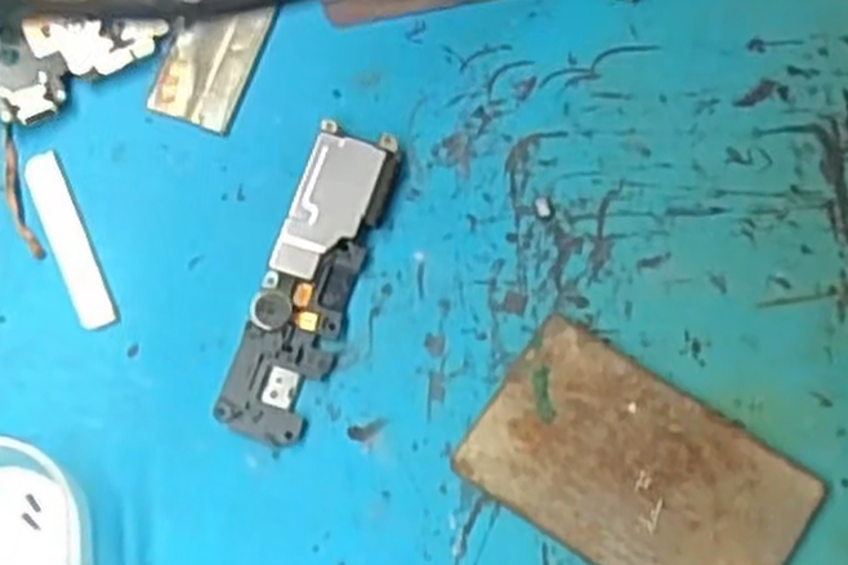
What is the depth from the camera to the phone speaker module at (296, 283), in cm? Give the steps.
Edges: (364, 139), (253, 438)
Real span across the line of sight: about 6.3 cm
Apparent span = sqrt((364 - 253)^2 + (438 - 139)^2) = 319 px
Focal length: about 1020 px
Depth = focal length * real span / apparent span = 1020 * 6.3 / 319 = 20.1 cm
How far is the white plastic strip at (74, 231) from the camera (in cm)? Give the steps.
Edges: (34, 154), (103, 329)
Real span across the line of sight: about 3.7 cm
Apparent span = sqrt((103 - 34)^2 + (329 - 154)^2) = 188 px
Depth = focal length * real span / apparent span = 1020 * 3.7 / 188 = 20.1 cm
